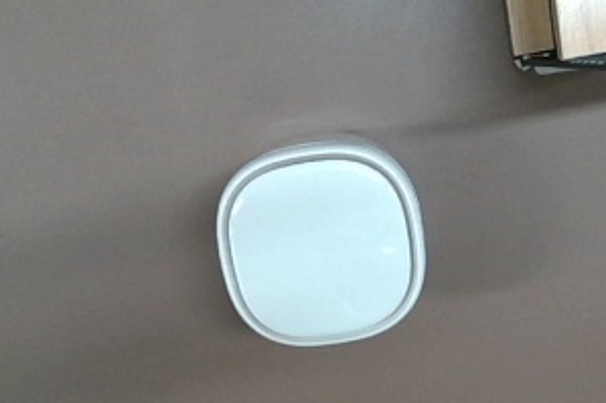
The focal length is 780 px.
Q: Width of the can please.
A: 13.5 centimetres.
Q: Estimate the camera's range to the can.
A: 50.6 centimetres.
